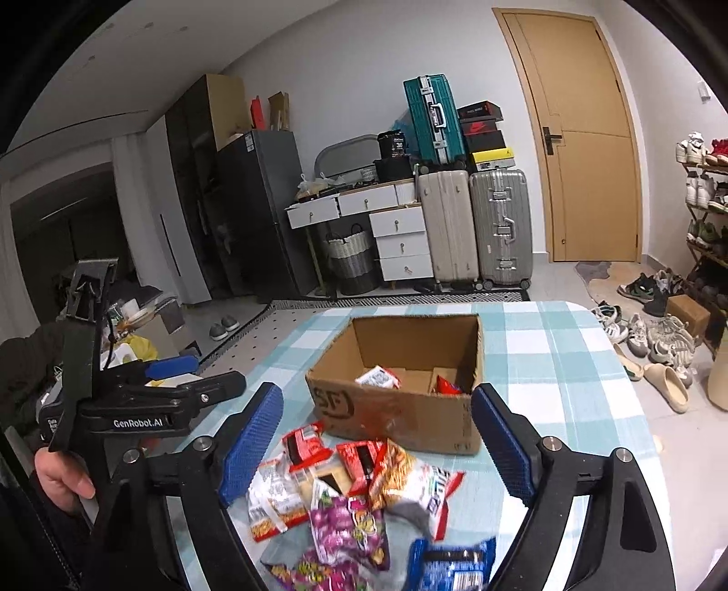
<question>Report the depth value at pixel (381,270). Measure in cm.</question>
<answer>232cm</answer>
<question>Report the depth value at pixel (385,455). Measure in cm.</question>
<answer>25cm</answer>
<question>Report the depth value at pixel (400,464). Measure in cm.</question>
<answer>23cm</answer>
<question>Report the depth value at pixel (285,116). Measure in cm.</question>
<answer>202cm</answer>
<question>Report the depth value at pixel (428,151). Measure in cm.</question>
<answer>157cm</answer>
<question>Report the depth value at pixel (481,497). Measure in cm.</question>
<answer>23cm</answer>
